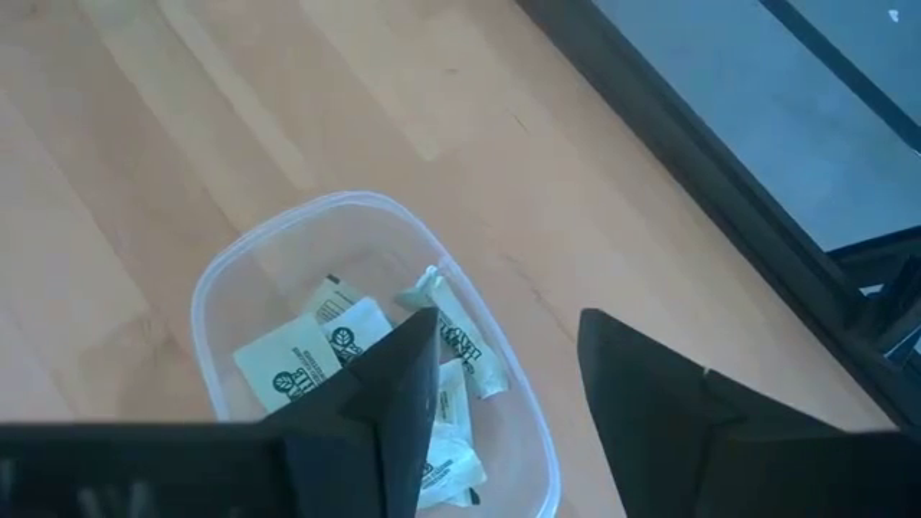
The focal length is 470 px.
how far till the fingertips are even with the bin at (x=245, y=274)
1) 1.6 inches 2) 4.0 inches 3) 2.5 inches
2

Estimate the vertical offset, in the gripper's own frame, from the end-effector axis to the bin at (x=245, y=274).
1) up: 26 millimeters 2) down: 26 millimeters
2

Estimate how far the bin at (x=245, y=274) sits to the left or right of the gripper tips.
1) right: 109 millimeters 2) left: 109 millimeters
2

